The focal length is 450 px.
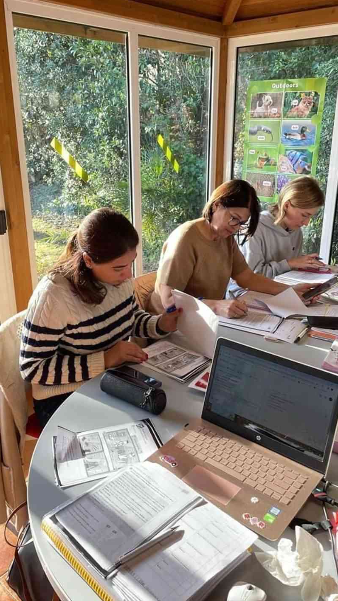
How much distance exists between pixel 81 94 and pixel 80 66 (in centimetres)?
15

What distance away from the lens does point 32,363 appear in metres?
1.27

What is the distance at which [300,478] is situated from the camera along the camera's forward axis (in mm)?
903

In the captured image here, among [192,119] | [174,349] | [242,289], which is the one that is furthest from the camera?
[192,119]

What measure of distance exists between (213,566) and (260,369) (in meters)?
0.41

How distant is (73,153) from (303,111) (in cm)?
156

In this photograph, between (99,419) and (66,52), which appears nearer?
(99,419)

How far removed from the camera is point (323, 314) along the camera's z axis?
1.74 m

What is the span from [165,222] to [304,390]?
2.52 meters

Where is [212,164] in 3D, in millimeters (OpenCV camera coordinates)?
(334, -1041, 3454)

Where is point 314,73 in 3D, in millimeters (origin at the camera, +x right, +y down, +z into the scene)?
(934, -1463, 2902)

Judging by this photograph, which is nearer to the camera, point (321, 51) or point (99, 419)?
point (99, 419)

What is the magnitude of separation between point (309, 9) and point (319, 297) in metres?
1.98

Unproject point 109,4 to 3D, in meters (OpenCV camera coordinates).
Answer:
(-0.33, -1.62, 2.47)

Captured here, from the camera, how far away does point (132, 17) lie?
2615 millimetres

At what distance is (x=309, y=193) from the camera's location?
2286 mm

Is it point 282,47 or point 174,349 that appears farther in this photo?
point 282,47

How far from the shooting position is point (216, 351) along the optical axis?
1.05 meters

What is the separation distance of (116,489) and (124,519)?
0.08 metres

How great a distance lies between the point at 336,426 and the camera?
88 cm

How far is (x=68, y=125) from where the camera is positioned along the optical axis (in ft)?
8.33

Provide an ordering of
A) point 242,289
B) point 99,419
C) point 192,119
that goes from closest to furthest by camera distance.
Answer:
point 99,419
point 242,289
point 192,119

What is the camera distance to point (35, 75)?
2.32m
